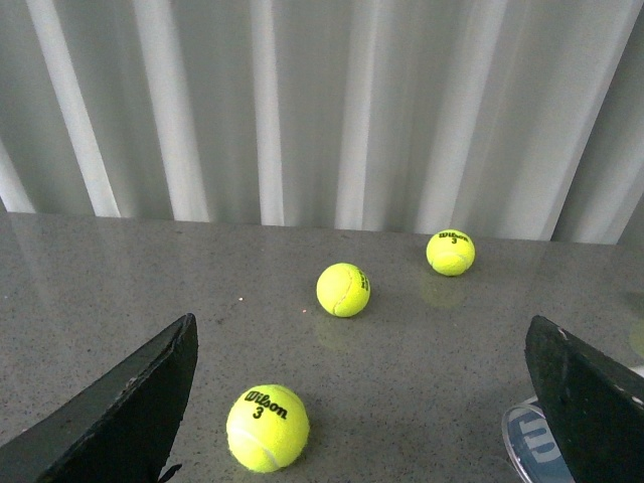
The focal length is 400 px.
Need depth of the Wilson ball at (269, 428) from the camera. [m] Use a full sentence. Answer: From where the picture was taken, the Wilson ball at (269, 428) is about 0.312 meters away.
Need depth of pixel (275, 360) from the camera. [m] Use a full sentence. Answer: From where the picture was taken, pixel (275, 360) is about 0.448 meters away.
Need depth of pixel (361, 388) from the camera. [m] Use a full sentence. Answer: From where the picture was taken, pixel (361, 388) is about 0.420 meters away.
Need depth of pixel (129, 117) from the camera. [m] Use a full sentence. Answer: From where the picture was taken, pixel (129, 117) is about 0.641 meters away.
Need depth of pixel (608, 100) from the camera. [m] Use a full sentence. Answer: From where the picture was taken, pixel (608, 100) is about 0.603 meters away.
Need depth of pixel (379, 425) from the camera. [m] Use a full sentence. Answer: From where the picture was taken, pixel (379, 425) is about 0.385 meters away.
